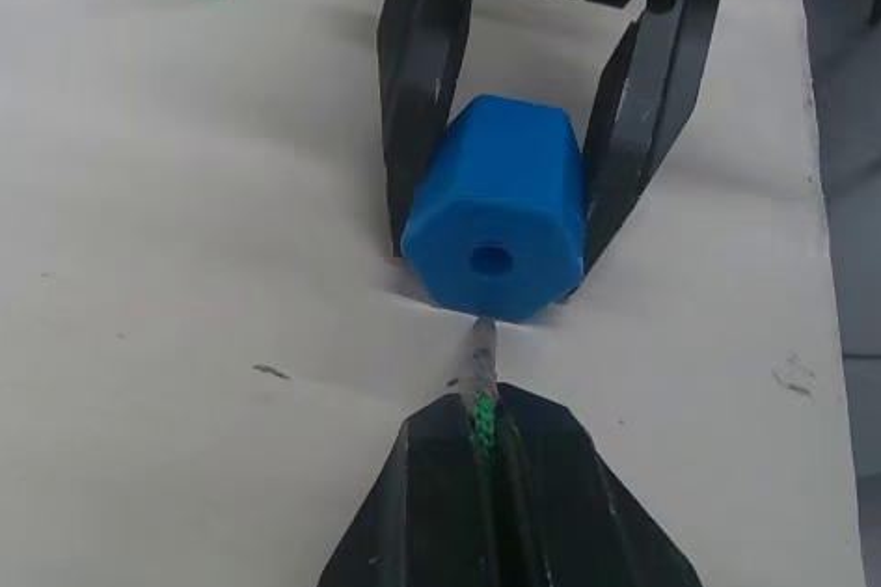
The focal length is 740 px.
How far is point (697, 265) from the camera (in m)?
0.153
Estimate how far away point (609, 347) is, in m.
0.137
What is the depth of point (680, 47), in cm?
13.0
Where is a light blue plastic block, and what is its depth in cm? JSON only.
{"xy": [494, 230], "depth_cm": 12.1}
